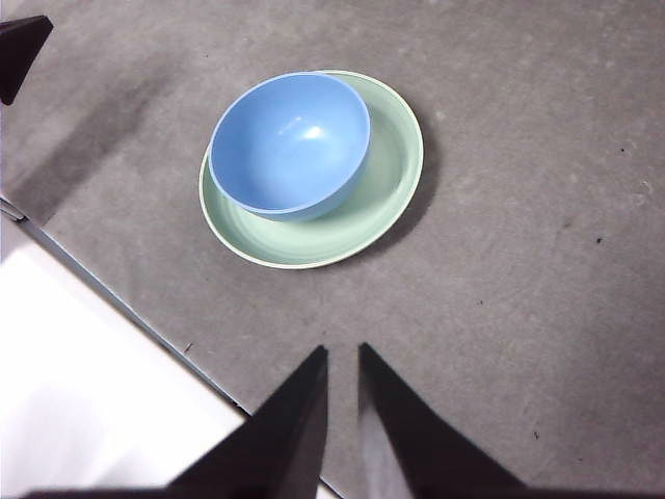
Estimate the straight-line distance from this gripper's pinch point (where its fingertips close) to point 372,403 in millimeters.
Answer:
31

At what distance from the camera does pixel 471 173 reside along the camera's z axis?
0.39 meters

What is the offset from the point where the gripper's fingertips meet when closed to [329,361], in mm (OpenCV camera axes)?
(-9, 56, 231)

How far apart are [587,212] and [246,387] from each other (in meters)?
0.29

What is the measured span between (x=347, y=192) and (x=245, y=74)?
0.22m

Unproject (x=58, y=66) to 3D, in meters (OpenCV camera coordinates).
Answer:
(-0.341, -0.220, 0.568)

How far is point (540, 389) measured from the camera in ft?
1.04

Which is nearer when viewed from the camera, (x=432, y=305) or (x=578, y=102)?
(x=432, y=305)

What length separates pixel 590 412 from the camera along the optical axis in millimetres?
306

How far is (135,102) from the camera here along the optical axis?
513 mm

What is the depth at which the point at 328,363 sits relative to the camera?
354mm

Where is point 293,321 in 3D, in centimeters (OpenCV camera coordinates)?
(-3.8, 5.9, 37.4)

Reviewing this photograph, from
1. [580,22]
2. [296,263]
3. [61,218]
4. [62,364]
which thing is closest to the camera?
[296,263]

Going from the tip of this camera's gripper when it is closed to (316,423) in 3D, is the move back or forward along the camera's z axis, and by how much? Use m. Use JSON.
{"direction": "back", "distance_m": 0.026}

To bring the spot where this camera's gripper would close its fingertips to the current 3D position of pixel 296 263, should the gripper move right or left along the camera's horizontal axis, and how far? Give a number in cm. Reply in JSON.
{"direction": "left", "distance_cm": 3.7}

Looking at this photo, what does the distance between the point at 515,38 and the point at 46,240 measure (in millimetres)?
490

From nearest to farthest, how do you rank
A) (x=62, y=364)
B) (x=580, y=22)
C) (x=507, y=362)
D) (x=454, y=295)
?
(x=507, y=362) → (x=454, y=295) → (x=62, y=364) → (x=580, y=22)

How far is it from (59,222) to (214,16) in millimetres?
288

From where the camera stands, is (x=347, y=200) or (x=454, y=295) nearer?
(x=454, y=295)

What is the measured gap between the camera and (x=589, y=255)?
13.57 inches

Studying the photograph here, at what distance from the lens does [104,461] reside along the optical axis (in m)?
0.36

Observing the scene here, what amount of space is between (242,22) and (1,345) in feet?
1.34

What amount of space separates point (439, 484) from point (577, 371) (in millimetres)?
294

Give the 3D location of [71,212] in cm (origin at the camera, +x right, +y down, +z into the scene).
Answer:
(-26.9, -3.5, 46.9)

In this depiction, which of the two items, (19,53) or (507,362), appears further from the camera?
(19,53)

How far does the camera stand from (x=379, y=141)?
0.42 meters

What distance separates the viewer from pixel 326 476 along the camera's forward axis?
32.3 centimetres
